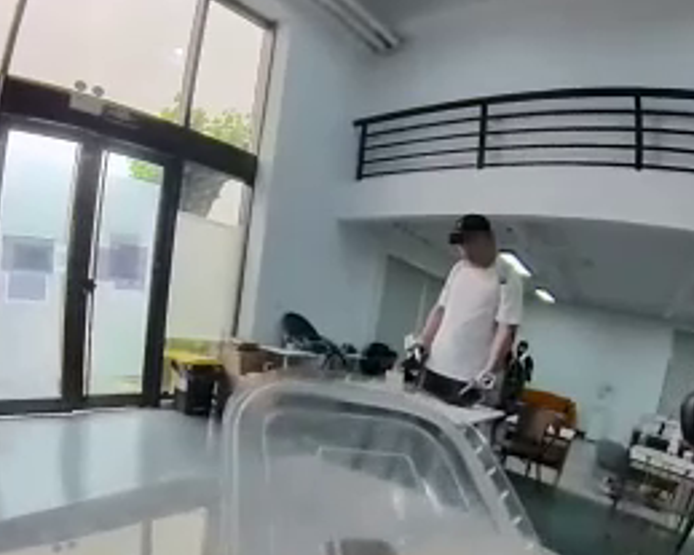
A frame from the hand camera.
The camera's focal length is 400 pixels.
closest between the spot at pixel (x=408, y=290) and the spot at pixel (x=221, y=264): the spot at pixel (x=221, y=264)
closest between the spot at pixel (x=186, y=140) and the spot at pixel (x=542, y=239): the spot at pixel (x=186, y=140)
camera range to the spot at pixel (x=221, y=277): 427 centimeters
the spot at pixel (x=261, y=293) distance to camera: 435 centimeters
